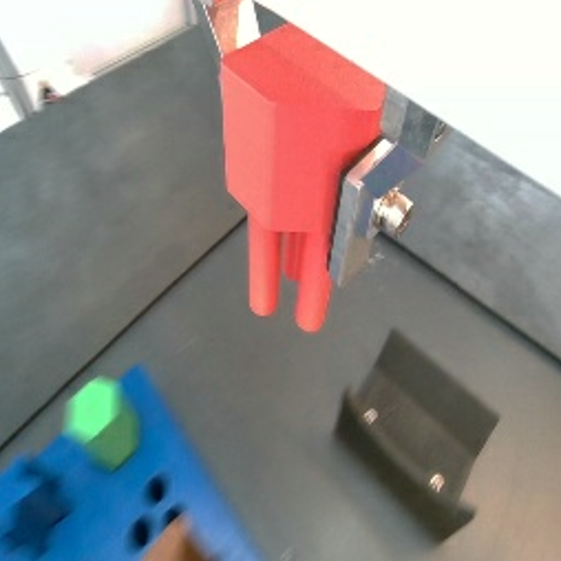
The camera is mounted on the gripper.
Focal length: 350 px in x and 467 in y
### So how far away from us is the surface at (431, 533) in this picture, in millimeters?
312 millimeters

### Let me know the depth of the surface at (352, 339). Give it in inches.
16.7 inches

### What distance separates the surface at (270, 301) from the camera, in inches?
7.6 inches

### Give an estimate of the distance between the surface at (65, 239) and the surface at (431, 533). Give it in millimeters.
442 millimeters

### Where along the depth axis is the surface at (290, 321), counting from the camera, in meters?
0.437 meters

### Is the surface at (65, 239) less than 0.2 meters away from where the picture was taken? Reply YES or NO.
NO

